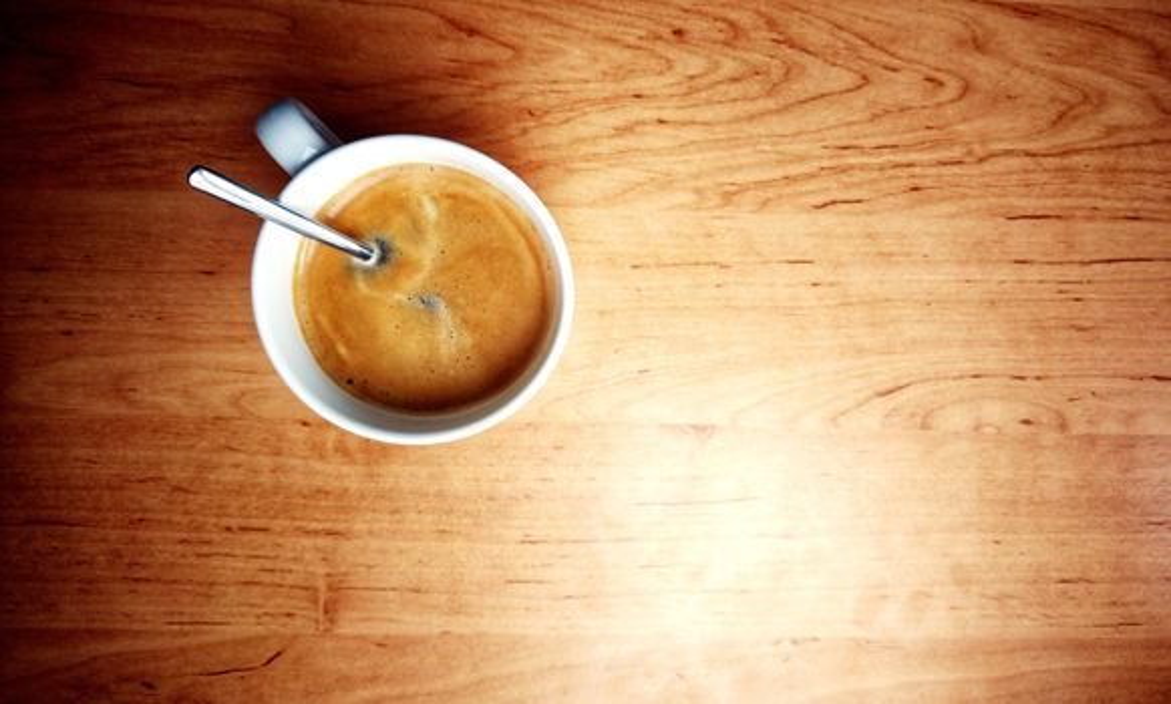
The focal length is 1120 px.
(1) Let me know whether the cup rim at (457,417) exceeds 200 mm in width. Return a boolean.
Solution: false
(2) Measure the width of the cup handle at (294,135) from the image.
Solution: Best guess: 18 mm.
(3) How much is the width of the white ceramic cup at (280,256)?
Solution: I'd estimate 85 mm.
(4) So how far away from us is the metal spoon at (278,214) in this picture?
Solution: The metal spoon at (278,214) sits about 296 mm away.
